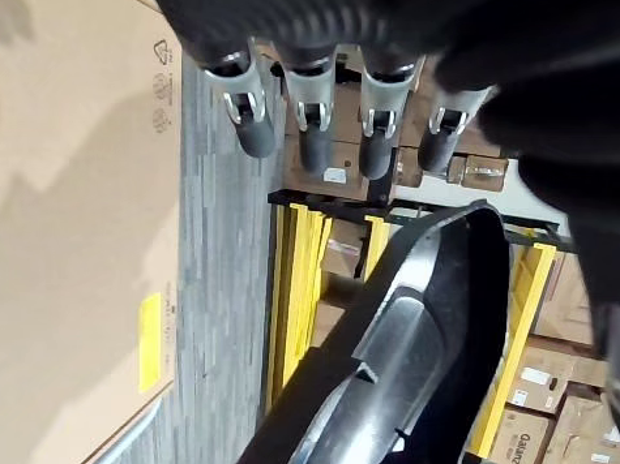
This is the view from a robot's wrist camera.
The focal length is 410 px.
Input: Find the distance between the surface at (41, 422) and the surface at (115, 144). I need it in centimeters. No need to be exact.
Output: 22 cm
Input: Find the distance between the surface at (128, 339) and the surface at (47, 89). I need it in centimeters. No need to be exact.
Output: 23 cm
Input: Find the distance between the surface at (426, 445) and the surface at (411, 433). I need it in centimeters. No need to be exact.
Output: 2 cm
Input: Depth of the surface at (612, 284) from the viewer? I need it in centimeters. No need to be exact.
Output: 8 cm
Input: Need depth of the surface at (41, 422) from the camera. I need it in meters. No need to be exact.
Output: 0.31 m
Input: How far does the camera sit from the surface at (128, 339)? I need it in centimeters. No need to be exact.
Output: 40 cm
